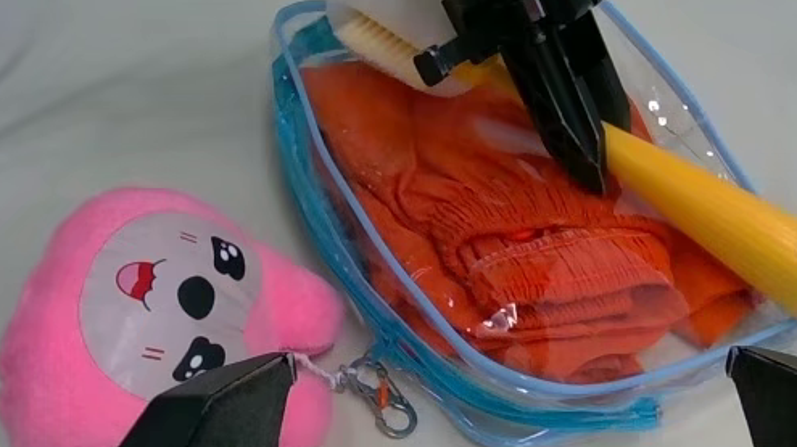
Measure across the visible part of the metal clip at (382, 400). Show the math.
True span ≈ 3.5 cm
Edges: (353, 362), (409, 435)
Span in pixels = √((409 - 353)² + (435 - 362)²) = 92 px
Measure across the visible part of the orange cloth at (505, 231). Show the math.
True span ≈ 20.4 cm
Edges: (303, 71), (650, 346)
Span in pixels = √((650 - 303)² + (346 - 71)²) = 443 px
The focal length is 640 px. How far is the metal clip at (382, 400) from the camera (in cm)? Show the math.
Distance from the camera = focal length × true span / span in pixels = 640 × 3.5 / 92 = 24.3 cm
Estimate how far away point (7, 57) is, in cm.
34.5
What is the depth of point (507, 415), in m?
0.230
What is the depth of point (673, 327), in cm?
27.3
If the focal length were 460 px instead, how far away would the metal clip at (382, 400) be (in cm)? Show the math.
Distance from the camera = focal length × true span / span in pixels = 460 × 3.5 / 92 = 17.5 cm
